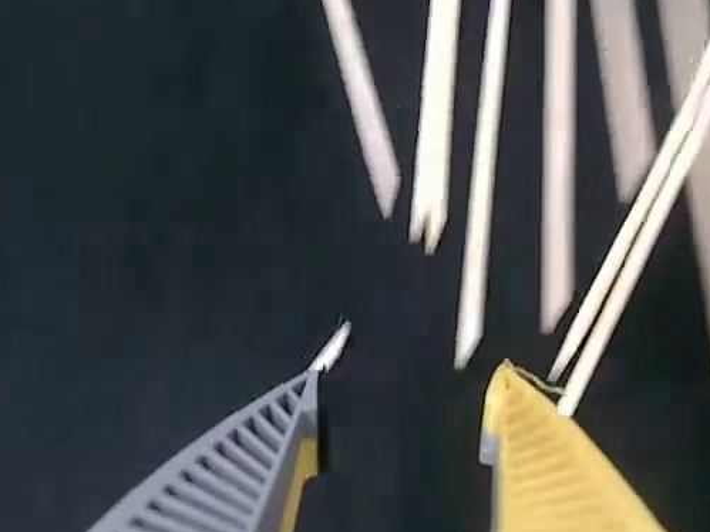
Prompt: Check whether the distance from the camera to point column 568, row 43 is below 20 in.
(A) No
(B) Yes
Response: (B)

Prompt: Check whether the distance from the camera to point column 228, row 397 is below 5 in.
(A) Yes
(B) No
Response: (B)

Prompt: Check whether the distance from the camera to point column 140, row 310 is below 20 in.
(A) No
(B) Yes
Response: (B)

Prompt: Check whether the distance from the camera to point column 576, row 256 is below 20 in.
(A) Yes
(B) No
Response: (A)

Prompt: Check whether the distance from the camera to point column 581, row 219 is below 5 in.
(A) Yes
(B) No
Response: (B)

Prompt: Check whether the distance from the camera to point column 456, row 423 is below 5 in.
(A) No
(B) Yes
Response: (A)

